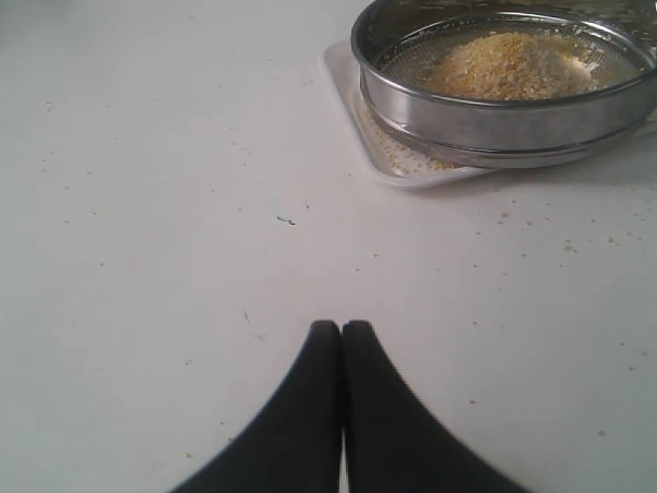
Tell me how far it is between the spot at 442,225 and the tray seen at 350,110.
It comes to 0.128 meters.

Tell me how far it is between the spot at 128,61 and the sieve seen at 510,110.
It comes to 0.362 meters.

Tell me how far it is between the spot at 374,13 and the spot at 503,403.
It comes to 0.294 meters.

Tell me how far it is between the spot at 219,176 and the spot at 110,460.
It comes to 0.189 meters.

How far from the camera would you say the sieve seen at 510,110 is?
0.281 meters, roughly.

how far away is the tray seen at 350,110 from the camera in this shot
Looks like 0.390 meters.

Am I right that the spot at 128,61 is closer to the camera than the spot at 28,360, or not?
no

